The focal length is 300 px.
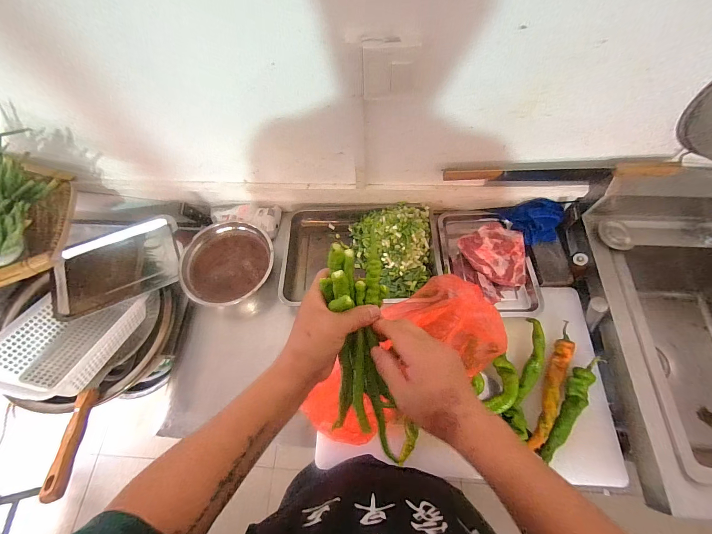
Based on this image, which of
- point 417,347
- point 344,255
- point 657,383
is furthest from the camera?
point 657,383

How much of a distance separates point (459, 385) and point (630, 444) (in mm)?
569

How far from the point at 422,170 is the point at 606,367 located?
1.954ft

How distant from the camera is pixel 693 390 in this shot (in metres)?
0.838

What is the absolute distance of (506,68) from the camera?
48.9 centimetres

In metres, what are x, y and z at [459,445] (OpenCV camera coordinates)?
(0.099, 0.171, 0.287)

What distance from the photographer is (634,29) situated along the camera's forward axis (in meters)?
0.438

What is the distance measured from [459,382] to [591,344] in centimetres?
56.6

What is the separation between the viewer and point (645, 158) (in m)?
0.644

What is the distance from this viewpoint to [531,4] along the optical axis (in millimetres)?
417

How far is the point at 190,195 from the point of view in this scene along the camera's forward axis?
82.4cm

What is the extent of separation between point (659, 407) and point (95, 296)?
1273mm

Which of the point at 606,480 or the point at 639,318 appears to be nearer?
the point at 606,480

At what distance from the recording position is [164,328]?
744 mm

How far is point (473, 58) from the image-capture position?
1.567 ft

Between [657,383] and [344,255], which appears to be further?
[657,383]

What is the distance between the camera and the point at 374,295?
0.370 m

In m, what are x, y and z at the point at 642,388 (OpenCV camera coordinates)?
(0.554, 0.235, 0.582)

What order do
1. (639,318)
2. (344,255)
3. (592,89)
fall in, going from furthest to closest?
1. (639,318)
2. (592,89)
3. (344,255)

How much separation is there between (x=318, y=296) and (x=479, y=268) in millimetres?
513

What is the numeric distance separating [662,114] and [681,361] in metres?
0.739

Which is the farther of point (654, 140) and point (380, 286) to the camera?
point (654, 140)

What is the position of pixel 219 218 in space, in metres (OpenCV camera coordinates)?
(-0.372, -0.131, 0.816)
